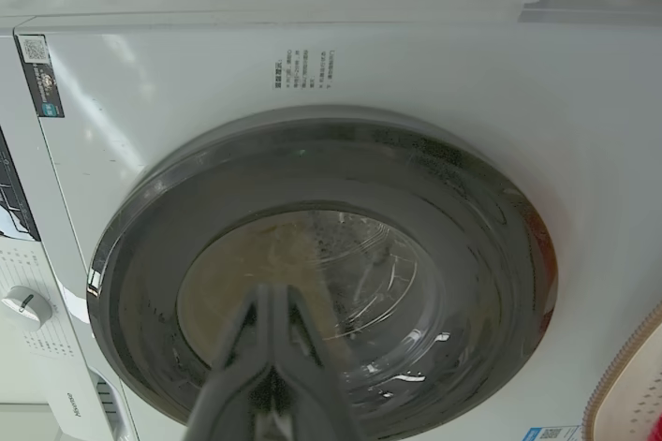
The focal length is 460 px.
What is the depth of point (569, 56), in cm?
35.8
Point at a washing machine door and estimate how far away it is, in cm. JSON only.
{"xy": [504, 230], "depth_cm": 40.4}
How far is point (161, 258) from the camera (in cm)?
44.8
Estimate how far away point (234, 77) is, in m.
0.369
